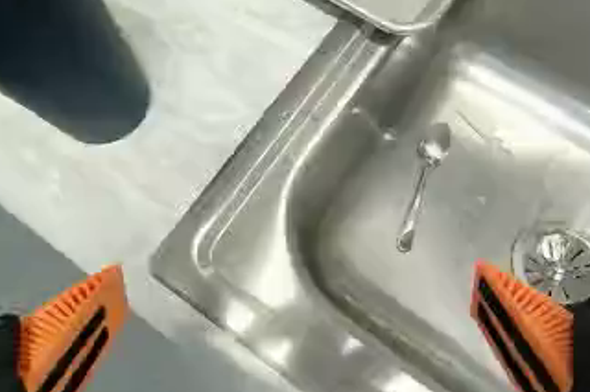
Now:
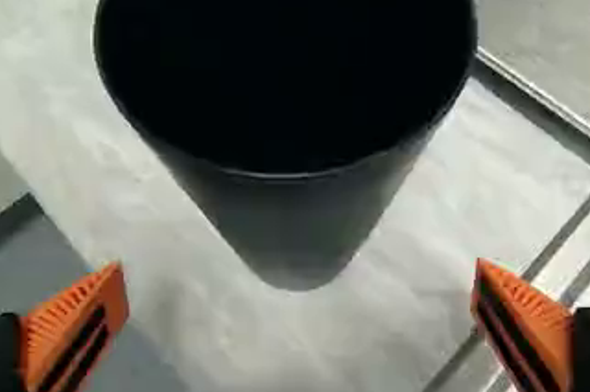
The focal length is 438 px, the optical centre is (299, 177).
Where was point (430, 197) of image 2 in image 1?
[207, 60]
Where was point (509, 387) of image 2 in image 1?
[266, 177]
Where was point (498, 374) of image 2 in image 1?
[258, 170]
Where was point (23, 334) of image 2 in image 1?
on the gripper
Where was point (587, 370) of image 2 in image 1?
on the gripper
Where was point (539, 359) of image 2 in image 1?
on the gripper
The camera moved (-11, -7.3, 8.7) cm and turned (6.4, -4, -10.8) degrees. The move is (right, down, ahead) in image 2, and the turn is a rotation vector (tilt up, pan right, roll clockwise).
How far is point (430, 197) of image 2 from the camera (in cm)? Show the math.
In image 1: (207, 60)
Lens distortion: small
Without the rotation = (207, 60) rotated by (-6.4, 4, 10.8) degrees = (258, 100)
Shift in x = 258 - 430 = -172 px
Pixels from centre = 258 - 299 = -41 px
Depth = (focal length * move right - pixels from centre * move ahead) / shift = (438 * (-11) - (-41) * 8.7) / (-172) = (-4818 - (-356.7)) / (-172) = -4461.3 / (-172) = 25.9 cm
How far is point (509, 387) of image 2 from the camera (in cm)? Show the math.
In image 1: (266, 177)
Lens distortion: small
Without the rotation = (266, 177) rotated by (-6.4, 4, 10.8) degrees = (292, 222)
Shift in x = 292 - 509 = -217 px
Pixels from centre = 292 - 299 = -7 px
Depth = (focal length * move right - pixels from centre * move ahead) / shift = (438 * (-11) - (-7) * 8.7) / (-217) = (-4818 - (-60.9)) / (-217) = -4757.1 / (-217) = 21.9 cm
